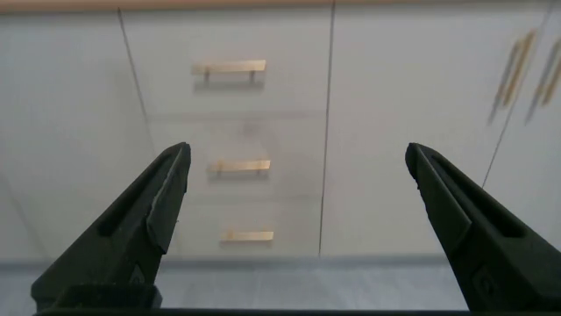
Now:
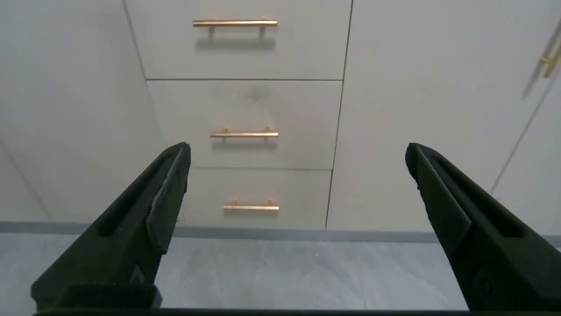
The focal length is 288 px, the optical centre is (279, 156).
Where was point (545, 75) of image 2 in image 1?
[504, 104]
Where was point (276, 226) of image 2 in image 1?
[271, 256]
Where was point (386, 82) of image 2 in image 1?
[365, 115]
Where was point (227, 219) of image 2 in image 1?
[223, 250]
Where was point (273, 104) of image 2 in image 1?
[264, 138]
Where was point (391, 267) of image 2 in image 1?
[385, 291]
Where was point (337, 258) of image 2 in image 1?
[333, 285]
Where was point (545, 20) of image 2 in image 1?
[496, 59]
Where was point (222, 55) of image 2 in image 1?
[217, 95]
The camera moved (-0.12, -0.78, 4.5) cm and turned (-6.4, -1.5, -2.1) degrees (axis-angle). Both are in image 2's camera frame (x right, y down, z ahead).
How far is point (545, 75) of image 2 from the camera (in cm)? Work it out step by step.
Match in image 1: (504, 104)
Lens distortion: small
Without the rotation = (504, 104) rotated by (6.4, 1.5, 2.1) degrees = (525, 77)
Parallax in x = 525 - 545 = -20 px
Pixels from centre = 525 - 279 = 246 px
Depth = (focal length · move right - pixels from centre · move ahead) / parallax = (288 · (-0.12) - 246 · 4.5) / (-20) = (-34.56 - 1107) / (-20) = -1141.56 / (-20) = 57.1 cm
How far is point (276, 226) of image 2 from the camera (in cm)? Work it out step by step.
Match in image 1: (271, 256)
Lens distortion: small
Without the rotation = (271, 256) rotated by (6.4, 1.5, 2.1) degrees = (276, 221)
Parallax in y = 221 - 226 = -5 px, too small to triangulate
Depth by eye ≈ 88.9 cm
